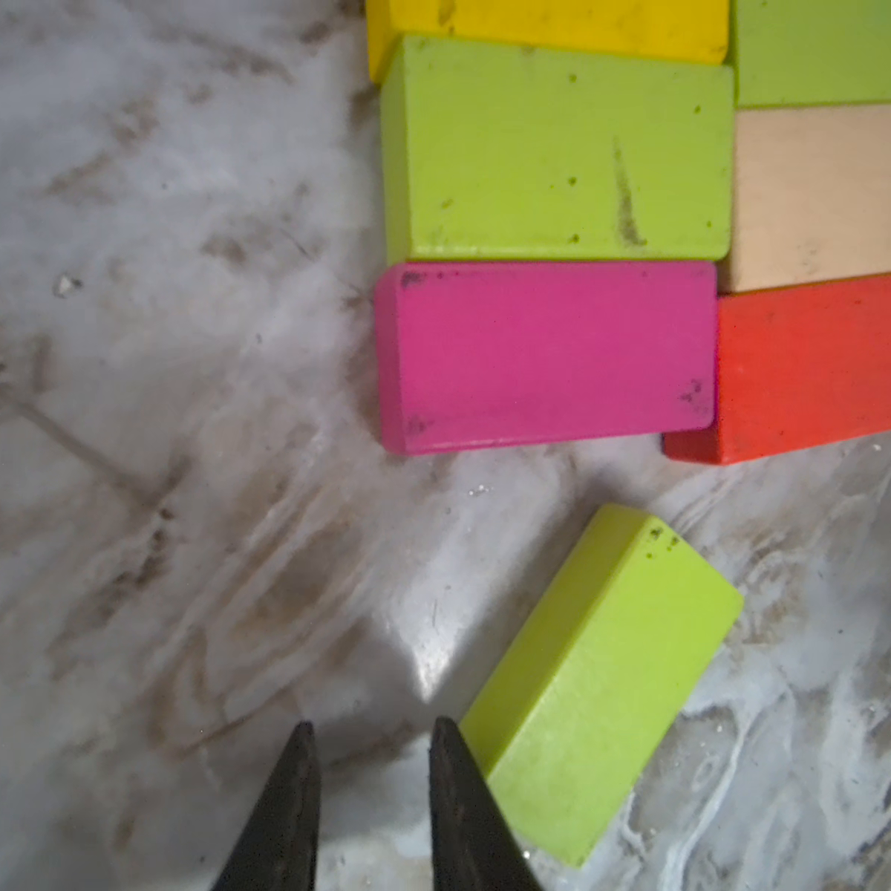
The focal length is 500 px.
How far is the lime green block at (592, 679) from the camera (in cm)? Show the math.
True span: about 3.2 cm
Edge pixels: (520, 632), (668, 728)
Span in pixels = sqrt((668 - 520)^2 + (728 - 632)^2) = 176 px
Distance = focal length * true span / span in pixels = 500 * 3.2 / 176 = 9.1 cm
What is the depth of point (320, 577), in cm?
9.4
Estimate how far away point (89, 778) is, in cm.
8.8
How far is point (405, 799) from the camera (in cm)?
10.3
